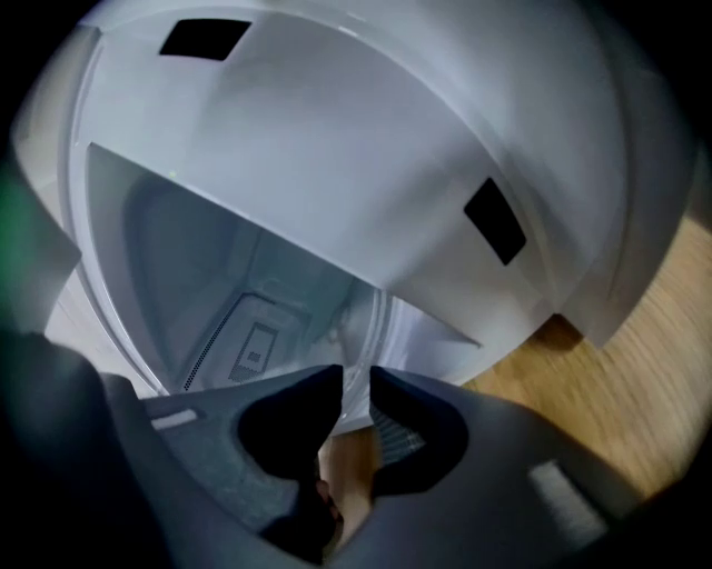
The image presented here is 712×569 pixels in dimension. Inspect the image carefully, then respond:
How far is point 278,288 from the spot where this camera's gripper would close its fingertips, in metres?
0.29

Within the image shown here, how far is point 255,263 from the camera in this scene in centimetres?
30.4

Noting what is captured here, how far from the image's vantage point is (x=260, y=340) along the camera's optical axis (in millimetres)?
283

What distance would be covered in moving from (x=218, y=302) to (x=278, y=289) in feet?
0.42

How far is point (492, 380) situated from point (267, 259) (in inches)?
14.34

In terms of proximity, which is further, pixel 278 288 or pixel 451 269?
pixel 278 288

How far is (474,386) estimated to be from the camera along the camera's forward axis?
0.301 ft

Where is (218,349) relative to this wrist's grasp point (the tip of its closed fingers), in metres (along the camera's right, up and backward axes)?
(-0.212, -0.053, -0.109)

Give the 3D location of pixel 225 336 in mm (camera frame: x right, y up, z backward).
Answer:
(-221, -89, -238)

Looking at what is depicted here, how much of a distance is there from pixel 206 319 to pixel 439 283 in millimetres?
314

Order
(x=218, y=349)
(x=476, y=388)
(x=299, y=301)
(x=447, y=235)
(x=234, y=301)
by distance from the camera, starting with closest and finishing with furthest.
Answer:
(x=447, y=235) → (x=476, y=388) → (x=218, y=349) → (x=234, y=301) → (x=299, y=301)

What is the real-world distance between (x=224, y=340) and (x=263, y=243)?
0.18 metres

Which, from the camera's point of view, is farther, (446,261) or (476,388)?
(476,388)

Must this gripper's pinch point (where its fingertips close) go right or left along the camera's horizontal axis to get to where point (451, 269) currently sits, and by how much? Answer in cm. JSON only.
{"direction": "right", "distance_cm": 3.4}

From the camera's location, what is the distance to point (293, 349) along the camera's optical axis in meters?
0.30

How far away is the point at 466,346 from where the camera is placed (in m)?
0.07

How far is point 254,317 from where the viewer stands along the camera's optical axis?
0.30m

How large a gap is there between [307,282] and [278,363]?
6.66 inches

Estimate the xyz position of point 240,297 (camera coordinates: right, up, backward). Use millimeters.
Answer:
(-233, -28, -304)

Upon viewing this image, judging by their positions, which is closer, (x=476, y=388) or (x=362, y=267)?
(x=362, y=267)

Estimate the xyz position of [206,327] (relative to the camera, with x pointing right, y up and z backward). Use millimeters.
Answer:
(-235, -69, -210)

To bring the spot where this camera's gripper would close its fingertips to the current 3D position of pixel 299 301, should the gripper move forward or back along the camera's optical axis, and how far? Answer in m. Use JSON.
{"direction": "forward", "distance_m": 0.270}

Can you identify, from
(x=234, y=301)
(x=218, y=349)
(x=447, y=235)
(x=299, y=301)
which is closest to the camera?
(x=447, y=235)

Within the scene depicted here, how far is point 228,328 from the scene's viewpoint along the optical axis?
0.25 meters

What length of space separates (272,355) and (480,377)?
309 millimetres

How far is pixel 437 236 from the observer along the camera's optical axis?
0.130 ft

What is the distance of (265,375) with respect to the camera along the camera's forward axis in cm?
24.4
